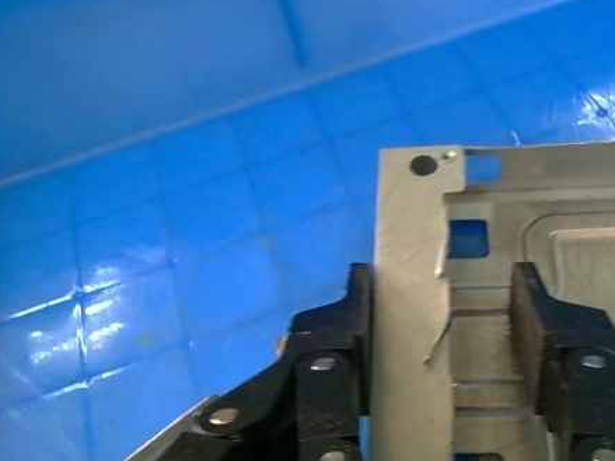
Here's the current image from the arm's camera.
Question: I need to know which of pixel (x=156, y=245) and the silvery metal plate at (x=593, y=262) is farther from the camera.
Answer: pixel (x=156, y=245)

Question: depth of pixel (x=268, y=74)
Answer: about 26.5 cm

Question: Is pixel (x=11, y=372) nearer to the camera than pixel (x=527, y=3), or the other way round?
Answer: pixel (x=11, y=372)

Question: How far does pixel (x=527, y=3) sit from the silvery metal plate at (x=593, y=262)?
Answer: about 14.4 cm

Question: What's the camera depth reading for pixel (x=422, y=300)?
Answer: about 15.5 cm

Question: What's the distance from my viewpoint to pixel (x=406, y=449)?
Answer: about 13.5 cm

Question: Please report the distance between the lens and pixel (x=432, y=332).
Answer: about 15.0 cm

